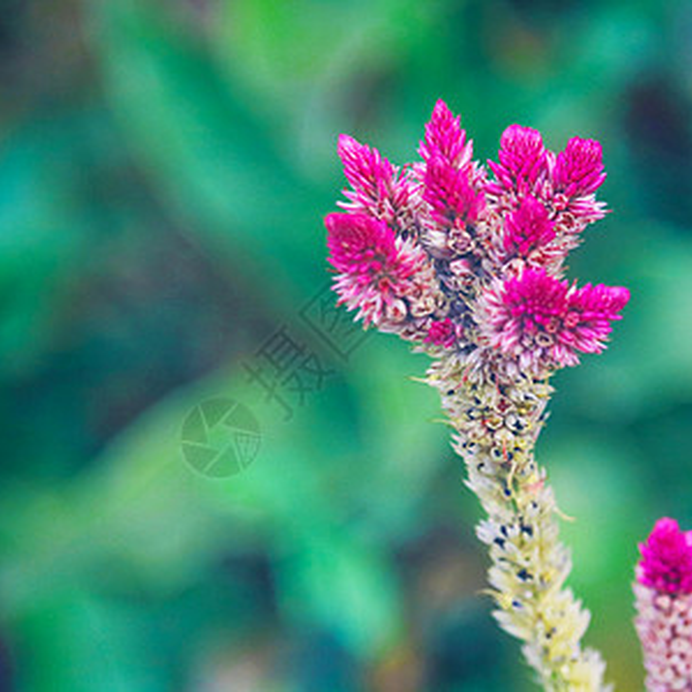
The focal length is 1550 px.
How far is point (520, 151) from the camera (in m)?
0.31
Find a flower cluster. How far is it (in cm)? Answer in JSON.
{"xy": [474, 247], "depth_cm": 31.0}
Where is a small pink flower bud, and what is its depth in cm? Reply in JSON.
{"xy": [446, 139], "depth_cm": 31.2}
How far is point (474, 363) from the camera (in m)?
0.31
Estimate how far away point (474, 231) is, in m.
0.31
